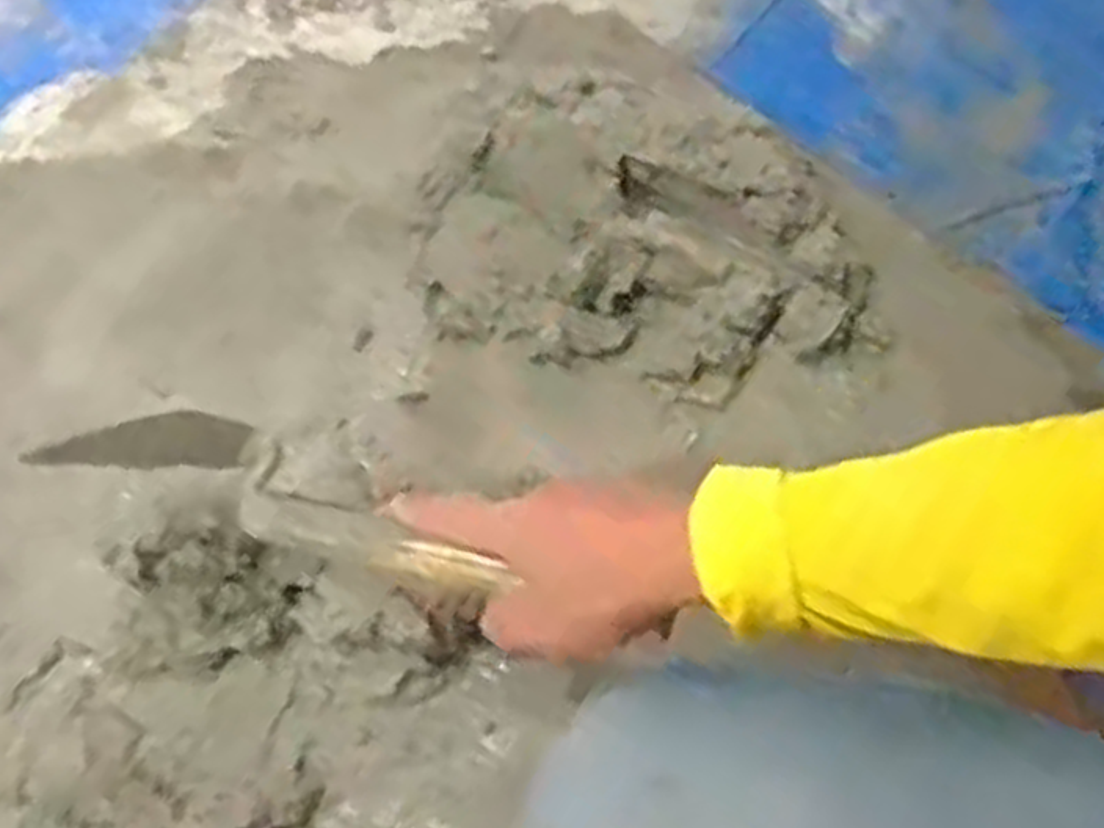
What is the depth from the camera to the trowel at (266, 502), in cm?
61.7
